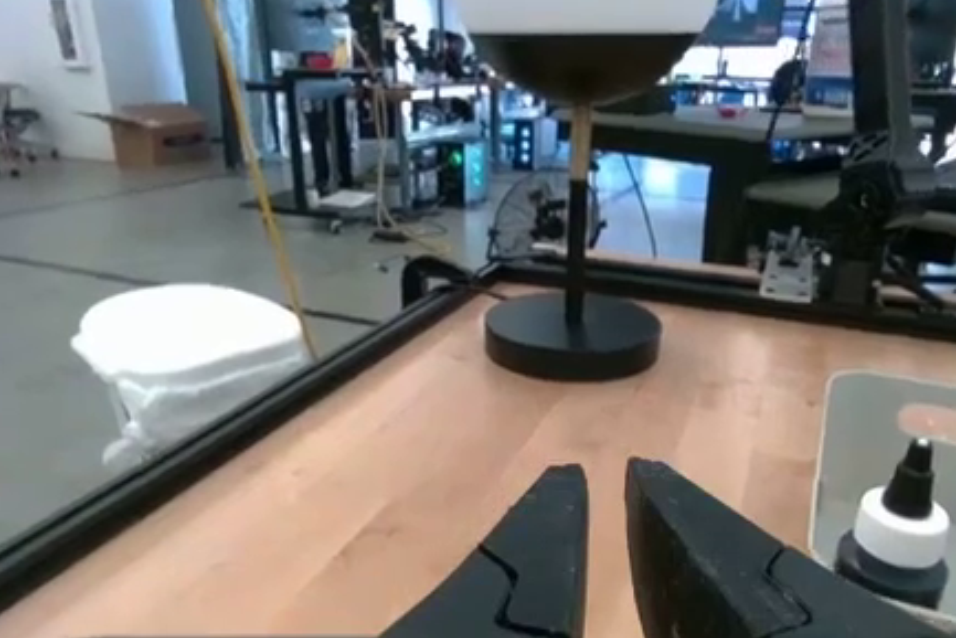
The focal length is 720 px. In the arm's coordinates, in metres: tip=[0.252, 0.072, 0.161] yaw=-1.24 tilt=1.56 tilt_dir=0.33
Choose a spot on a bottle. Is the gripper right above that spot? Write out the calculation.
Bottle: pixel (893, 544)
Going straight down, the gripper lands: below the image
Gap right in the image ≈ 0.111 m
Gap up in the image ≈ 0.101 m
Image right, in the arm's axes = (cos(yaw), sin(yaw)) = (cos(-1.24), sin(-1.24)) = (0.325, -0.946)
Image up, in the arm's axes = (-sin(yaw), cos(yaw)) = (0.946, 0.325)
Move = gap right × image right + gap up × image up = 0.111 × (0.325, -0.946) + 0.101 × (0.946, 0.325) = (0.132, -0.072) m
Target = tip + move = (0.252, 0.072) + (0.132, -0.072) = (0.384, 0.000) m
Length of the move = √(0.132² + (-0.072)²) = 0.150 m
Lined up (within 0.02 m)? 0.150 ≥ 0.02, so no
